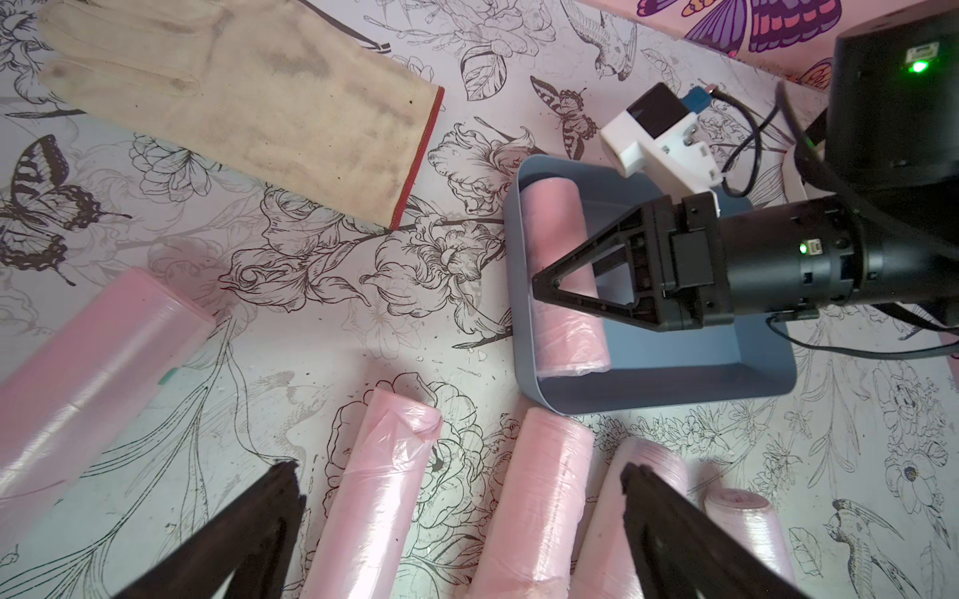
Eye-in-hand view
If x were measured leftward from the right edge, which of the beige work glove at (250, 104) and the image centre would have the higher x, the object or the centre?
the object
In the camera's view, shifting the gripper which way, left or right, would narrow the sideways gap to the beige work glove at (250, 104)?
left
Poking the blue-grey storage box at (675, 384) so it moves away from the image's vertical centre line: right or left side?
left
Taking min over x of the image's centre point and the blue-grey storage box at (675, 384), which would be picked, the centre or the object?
the centre
